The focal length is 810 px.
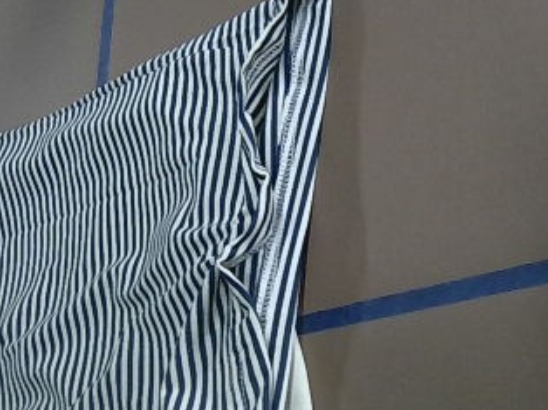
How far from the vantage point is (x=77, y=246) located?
1.632ft

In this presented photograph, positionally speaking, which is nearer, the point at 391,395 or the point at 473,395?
the point at 473,395

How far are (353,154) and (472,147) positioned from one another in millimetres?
64

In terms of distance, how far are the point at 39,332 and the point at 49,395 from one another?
0.038 meters

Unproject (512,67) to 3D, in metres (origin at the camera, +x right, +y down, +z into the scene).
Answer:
(0.105, -0.061, 0.355)

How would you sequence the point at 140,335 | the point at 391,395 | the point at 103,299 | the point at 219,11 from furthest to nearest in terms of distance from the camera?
the point at 219,11 > the point at 103,299 > the point at 140,335 > the point at 391,395

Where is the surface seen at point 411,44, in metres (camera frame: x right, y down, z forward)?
(0.067, -0.078, 0.396)

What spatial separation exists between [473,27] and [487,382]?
0.167 meters

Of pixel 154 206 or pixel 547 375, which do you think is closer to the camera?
pixel 547 375

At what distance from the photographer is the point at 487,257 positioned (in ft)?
1.078

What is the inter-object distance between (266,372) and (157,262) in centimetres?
10.4

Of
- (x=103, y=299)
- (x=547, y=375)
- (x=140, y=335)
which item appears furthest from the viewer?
(x=103, y=299)

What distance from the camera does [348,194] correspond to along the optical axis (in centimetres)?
38.8

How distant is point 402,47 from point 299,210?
94 millimetres

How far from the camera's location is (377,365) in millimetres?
343

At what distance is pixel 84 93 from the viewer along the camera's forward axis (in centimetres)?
55.9

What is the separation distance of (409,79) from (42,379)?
265 mm

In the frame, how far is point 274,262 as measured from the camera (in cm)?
38.4

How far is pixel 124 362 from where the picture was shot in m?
0.419

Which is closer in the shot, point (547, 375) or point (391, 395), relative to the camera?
point (547, 375)

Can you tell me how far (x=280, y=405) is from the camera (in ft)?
1.145

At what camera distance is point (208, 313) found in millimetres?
389

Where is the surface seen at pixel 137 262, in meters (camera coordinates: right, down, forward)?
(-0.076, 0.032, 0.457)
